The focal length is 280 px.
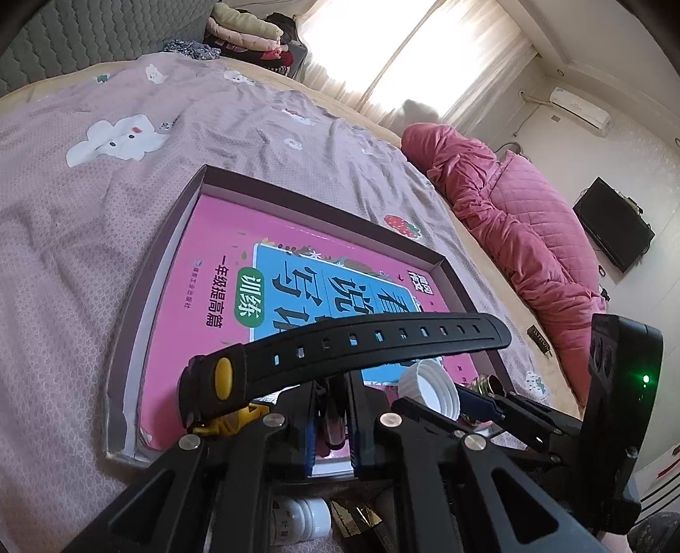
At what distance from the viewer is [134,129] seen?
0.746 feet

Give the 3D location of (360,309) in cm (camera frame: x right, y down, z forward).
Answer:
(1.7, 2.7, 22.2)

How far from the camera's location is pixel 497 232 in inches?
28.66

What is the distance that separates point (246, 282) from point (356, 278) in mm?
106

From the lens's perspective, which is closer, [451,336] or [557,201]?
[451,336]

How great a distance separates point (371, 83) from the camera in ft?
7.12

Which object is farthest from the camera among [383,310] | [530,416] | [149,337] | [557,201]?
[557,201]

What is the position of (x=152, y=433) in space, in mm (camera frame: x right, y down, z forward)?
(-82, 67, 84)

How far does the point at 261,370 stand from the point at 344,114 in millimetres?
1310

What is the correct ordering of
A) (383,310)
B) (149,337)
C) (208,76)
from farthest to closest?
(208,76) → (383,310) → (149,337)

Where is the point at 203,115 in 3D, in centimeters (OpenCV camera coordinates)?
(-21.1, -25.8, 33.9)

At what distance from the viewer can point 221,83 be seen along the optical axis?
498 millimetres

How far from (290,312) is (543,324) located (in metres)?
0.79

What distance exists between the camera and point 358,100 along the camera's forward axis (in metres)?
2.31

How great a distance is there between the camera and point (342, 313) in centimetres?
20.7

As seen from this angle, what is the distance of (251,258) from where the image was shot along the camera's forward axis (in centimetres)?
19.7

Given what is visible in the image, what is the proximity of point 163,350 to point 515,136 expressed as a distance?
3707mm

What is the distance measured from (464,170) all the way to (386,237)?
28.63 inches

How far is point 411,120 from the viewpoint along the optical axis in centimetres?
252.8

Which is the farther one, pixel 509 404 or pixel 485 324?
pixel 509 404

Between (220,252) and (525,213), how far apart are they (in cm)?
98.1

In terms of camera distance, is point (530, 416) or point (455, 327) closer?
point (455, 327)

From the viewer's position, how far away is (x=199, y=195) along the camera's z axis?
0.21 m
